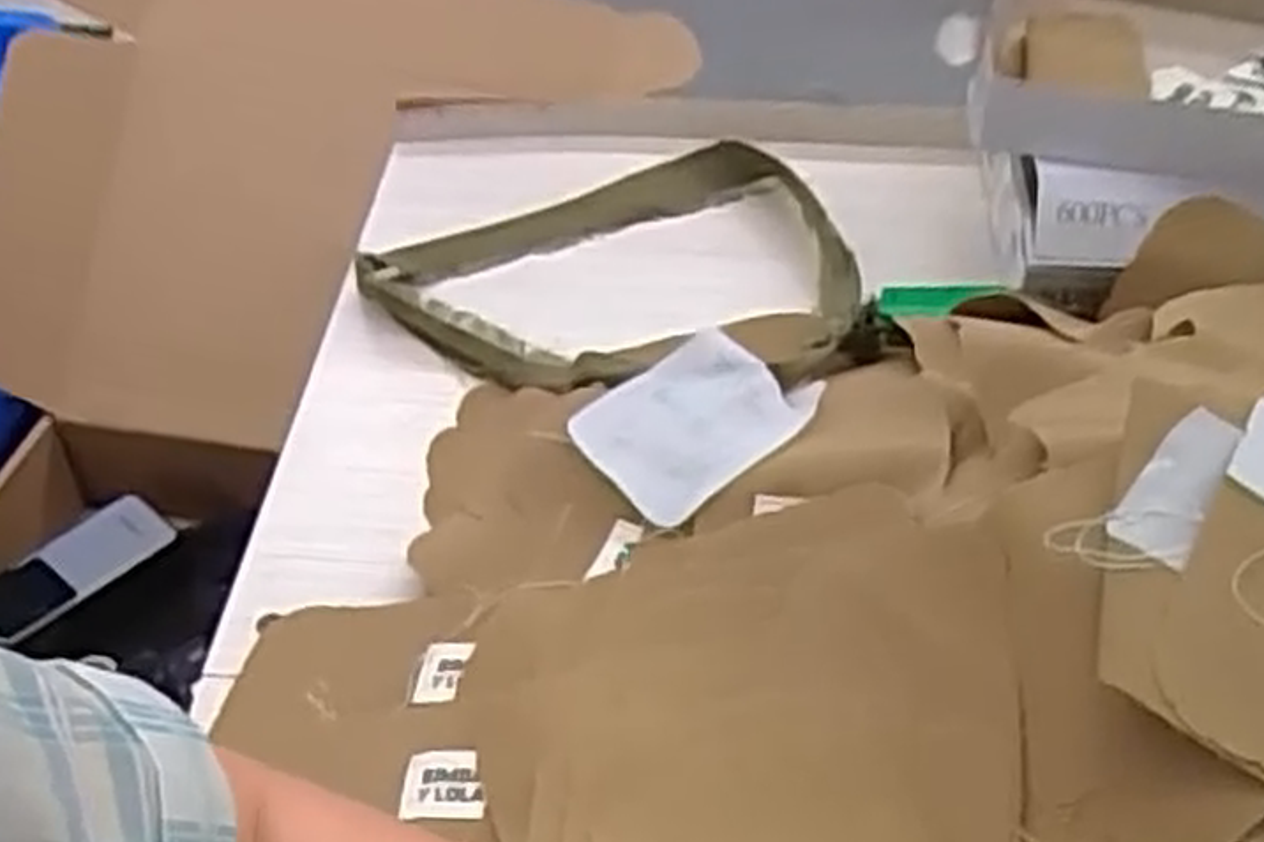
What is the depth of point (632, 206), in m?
0.658
